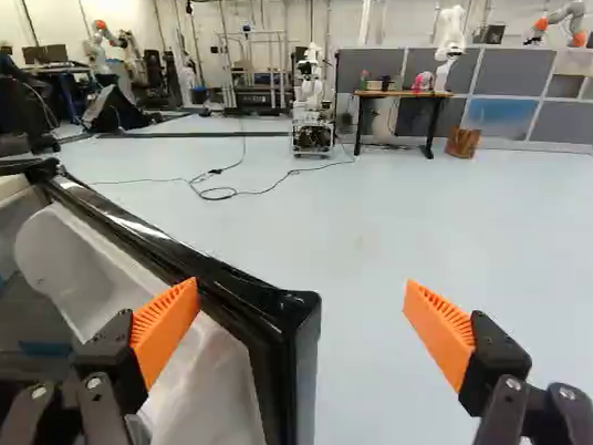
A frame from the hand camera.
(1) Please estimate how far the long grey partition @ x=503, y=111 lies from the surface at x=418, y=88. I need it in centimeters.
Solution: 123 cm.
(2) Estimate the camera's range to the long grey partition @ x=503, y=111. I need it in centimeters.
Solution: 340 cm.
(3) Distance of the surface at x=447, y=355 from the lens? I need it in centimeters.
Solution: 13 cm.
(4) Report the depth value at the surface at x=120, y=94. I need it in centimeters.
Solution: 455 cm.
